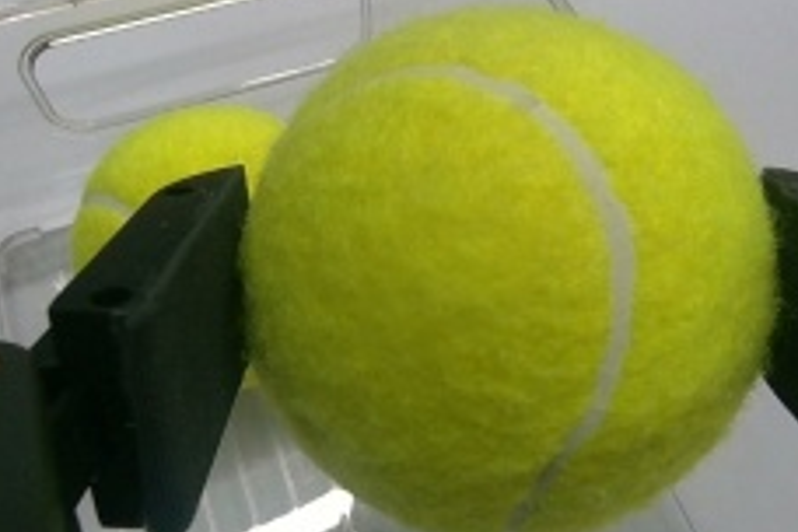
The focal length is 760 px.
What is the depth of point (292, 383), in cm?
9.6
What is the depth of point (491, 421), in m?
0.08
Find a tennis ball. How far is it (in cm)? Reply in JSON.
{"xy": [509, 253], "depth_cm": 8.1}
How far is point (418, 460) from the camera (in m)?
0.09
